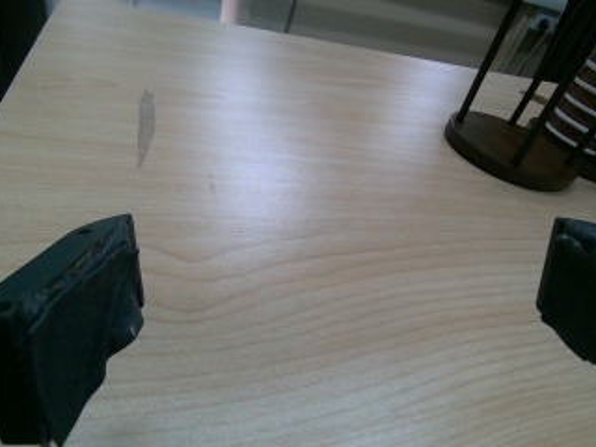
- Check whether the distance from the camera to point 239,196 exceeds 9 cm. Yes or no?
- yes
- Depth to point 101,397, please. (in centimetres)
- roughly 11.3 cm
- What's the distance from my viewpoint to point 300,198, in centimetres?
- roughly 21.3 cm
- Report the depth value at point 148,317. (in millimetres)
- roughly 136 mm
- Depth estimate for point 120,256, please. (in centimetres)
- roughly 7.6 cm
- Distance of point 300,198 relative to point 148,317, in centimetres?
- roughly 10.3 cm
